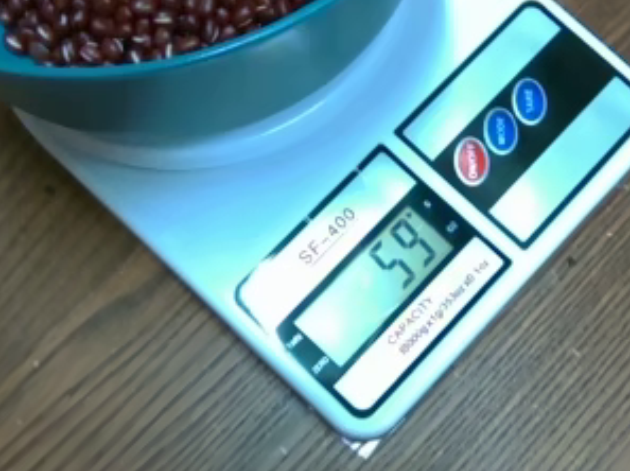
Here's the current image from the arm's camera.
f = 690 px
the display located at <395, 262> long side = 5.0 cm.
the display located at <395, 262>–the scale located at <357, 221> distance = 1.7 cm.
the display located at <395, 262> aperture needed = 2.0 cm.
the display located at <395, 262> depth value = 21.1 cm.
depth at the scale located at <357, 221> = 21.3 cm.
